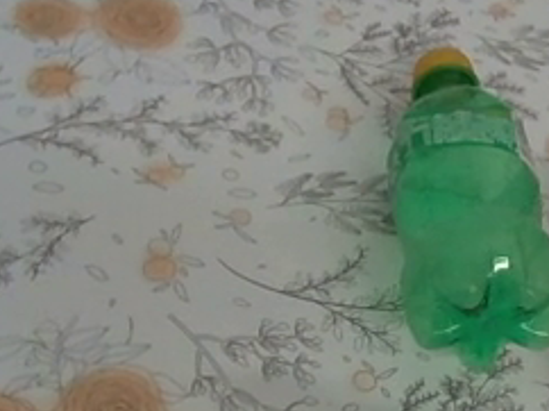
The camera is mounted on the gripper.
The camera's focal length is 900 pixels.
If a printed copy of the photo were rotated by 180 degrees twice, where would the green bottle near 479,257 be, left or right?
Answer:
right
After a vertical flip (top swapped with bottom), which half of the image would the green bottle near 479,257 be in, left or right?
Answer:
right
